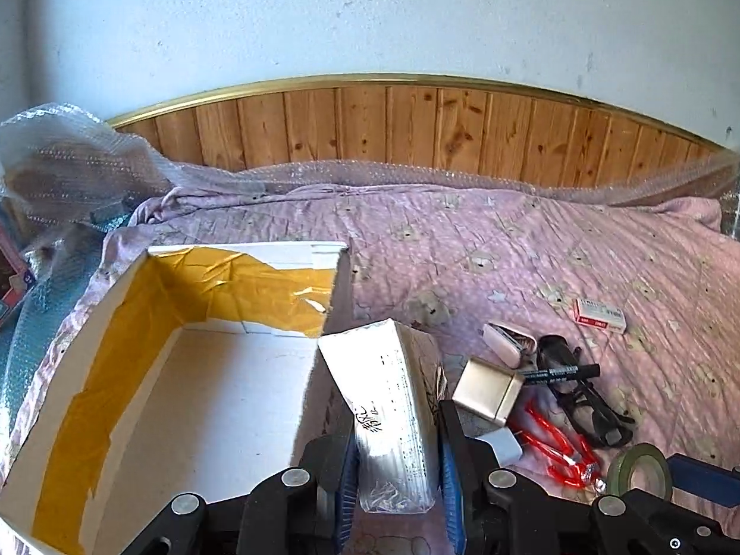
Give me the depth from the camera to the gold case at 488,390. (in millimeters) Its depth is about 291 millimeters.
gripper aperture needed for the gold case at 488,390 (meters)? 0.051 meters wide.
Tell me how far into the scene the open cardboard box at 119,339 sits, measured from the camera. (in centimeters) Its depth is about 27.6 centimeters.
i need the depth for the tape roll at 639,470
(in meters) 0.159 meters, roughly.
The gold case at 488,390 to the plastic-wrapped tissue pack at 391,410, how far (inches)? Estimated: 8.6 inches.
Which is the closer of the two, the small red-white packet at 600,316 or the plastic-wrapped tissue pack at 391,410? The plastic-wrapped tissue pack, it seems.
